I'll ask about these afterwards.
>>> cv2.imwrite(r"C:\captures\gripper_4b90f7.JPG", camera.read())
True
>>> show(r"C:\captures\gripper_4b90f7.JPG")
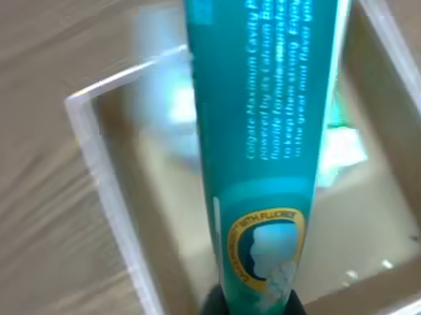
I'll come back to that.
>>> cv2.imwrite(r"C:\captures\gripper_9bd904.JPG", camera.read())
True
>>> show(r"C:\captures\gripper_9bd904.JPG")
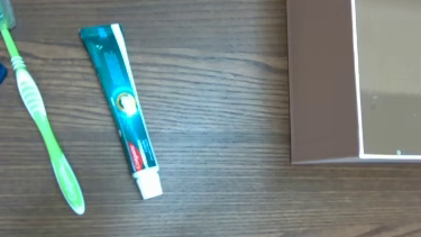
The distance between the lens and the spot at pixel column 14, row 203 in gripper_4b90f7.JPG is 0.353 m.
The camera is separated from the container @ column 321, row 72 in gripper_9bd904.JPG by 0.279 m.
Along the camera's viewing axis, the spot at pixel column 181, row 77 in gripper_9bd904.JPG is 0.321 m out.
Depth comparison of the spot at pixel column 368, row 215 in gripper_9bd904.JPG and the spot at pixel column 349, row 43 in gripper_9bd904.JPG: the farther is the spot at pixel column 368, row 215 in gripper_9bd904.JPG.
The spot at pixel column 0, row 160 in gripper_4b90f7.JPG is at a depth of 0.361 m.
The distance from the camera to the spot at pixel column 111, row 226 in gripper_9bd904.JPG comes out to 0.288 m.
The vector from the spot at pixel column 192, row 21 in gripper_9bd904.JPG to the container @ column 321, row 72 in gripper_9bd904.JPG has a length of 0.124 m.
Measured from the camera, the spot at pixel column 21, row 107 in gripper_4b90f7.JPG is 0.365 m away.
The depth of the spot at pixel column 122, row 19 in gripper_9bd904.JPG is 0.318 m.
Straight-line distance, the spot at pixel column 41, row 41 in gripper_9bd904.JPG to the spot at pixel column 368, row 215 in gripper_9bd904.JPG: 0.330 m.
